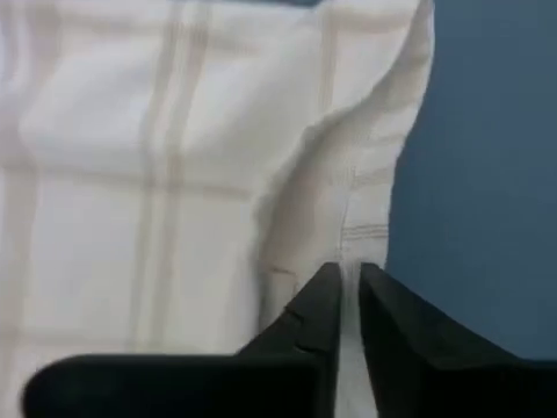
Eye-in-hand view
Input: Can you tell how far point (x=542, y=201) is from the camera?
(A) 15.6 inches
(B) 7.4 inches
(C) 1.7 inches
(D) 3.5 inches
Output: (B)
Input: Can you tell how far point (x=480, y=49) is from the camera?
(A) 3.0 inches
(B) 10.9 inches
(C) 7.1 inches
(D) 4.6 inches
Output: (C)
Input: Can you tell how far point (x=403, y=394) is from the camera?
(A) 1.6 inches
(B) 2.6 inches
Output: (B)
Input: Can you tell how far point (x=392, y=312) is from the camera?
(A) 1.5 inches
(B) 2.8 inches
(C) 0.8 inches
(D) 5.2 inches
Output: (B)
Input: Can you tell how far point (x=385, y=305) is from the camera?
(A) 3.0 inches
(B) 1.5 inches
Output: (A)
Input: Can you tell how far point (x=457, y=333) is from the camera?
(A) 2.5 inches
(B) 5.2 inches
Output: (A)
